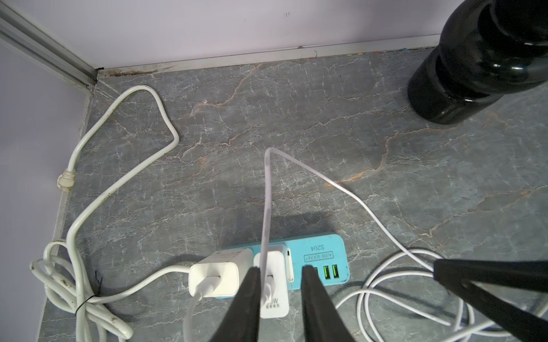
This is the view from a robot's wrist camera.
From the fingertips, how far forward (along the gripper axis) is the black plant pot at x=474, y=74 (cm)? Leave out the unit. 14
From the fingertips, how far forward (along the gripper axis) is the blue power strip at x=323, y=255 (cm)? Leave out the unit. 9
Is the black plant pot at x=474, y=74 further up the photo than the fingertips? yes
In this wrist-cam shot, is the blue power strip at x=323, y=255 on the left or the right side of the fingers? right
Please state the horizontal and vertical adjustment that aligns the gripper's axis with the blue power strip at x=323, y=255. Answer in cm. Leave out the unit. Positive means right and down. (5, 9)
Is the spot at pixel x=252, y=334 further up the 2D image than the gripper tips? no
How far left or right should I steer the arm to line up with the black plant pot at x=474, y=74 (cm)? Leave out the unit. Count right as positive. 19
